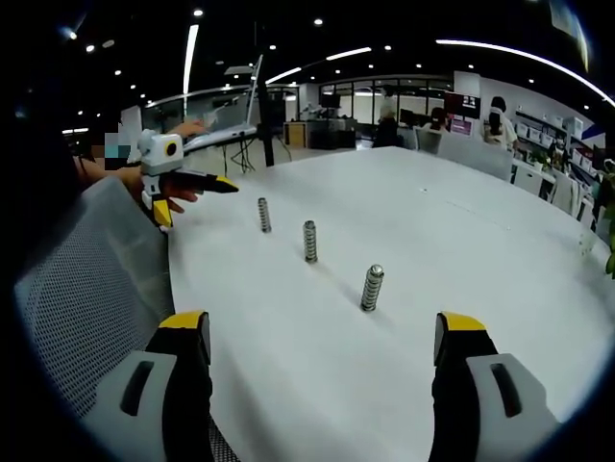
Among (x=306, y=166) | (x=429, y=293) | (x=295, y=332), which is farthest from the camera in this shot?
(x=306, y=166)

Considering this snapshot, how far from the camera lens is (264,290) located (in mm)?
229

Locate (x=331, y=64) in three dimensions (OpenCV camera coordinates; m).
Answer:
(0.463, -4.726, 4.532)

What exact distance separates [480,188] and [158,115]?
681.6 cm

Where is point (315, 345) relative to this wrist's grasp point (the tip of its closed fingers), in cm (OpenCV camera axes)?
(-0.4, 4.7, 4.1)

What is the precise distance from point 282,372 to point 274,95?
639.7cm

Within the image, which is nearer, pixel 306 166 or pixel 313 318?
pixel 313 318

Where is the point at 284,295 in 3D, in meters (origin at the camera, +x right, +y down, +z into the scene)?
(-0.034, 0.078, 0.220)

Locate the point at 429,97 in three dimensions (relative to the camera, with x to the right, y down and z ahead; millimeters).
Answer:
(2829, -3214, 3704)

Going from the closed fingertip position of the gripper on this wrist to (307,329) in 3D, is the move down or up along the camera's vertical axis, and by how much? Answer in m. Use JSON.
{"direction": "down", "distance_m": 0.039}

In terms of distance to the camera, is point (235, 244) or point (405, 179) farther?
point (405, 179)

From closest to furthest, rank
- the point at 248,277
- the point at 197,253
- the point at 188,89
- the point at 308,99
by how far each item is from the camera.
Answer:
the point at 248,277 → the point at 197,253 → the point at 188,89 → the point at 308,99

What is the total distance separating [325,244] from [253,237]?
12.2cm

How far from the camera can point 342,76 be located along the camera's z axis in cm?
473.9

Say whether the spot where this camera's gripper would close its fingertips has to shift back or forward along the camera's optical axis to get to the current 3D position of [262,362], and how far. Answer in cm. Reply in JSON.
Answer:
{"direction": "forward", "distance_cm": 2.4}

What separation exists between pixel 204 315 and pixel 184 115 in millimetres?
6374

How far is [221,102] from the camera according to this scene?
177.52 inches

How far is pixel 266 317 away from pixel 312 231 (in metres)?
0.11

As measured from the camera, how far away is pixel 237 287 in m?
0.23

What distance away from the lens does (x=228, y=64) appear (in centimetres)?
378.2

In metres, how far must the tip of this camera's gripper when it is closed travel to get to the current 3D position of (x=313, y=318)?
0.07

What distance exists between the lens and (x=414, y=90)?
388.9 cm

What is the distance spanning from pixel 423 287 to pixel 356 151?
861 millimetres

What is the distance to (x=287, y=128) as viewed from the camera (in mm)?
4761

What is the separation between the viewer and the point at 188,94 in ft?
13.08

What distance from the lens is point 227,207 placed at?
0.44 m

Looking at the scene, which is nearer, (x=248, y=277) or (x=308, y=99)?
(x=248, y=277)
